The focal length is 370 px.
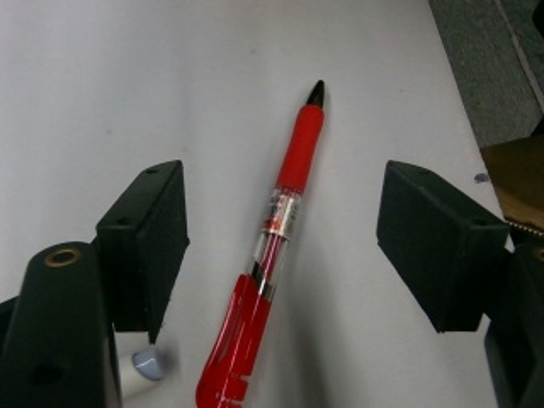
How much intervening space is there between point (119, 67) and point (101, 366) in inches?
6.31

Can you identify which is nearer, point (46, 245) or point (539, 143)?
point (46, 245)

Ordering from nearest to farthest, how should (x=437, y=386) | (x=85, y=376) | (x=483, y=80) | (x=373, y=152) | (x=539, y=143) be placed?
(x=85, y=376)
(x=437, y=386)
(x=373, y=152)
(x=539, y=143)
(x=483, y=80)

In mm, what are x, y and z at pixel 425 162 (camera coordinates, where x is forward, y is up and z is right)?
(158, 18, 65)

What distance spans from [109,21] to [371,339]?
0.622ft

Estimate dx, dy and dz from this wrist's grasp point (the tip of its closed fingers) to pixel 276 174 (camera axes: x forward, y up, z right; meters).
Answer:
(0.044, 0.015, -0.003)

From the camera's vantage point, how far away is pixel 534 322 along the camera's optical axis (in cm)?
6.3

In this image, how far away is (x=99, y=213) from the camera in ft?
0.49

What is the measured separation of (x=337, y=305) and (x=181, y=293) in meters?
0.06

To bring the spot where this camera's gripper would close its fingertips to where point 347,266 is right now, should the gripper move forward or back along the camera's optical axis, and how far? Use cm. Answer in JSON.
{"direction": "forward", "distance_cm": 3.2}

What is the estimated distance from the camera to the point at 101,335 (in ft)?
0.17

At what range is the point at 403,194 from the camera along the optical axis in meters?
0.10

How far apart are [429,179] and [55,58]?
0.581 ft

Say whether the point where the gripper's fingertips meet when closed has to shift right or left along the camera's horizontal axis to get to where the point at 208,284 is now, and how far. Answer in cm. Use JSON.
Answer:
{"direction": "left", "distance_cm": 3.0}

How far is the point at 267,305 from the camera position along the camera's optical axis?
132mm

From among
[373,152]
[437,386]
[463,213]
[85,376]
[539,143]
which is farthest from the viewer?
[539,143]

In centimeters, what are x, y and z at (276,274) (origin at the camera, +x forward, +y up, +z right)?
(13.7, -2.6, 0.1)

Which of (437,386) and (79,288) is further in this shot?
(437,386)

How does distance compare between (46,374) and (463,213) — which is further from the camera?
(463,213)

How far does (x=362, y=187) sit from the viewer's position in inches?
6.05

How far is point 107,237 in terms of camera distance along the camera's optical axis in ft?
0.23

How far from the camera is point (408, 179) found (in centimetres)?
9.7

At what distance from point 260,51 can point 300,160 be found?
0.210 feet

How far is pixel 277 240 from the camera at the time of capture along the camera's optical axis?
13.9 cm

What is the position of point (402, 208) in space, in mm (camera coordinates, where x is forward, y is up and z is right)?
(99, -1, 34)

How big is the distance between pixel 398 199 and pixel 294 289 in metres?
0.06

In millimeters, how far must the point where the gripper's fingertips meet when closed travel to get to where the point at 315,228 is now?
39
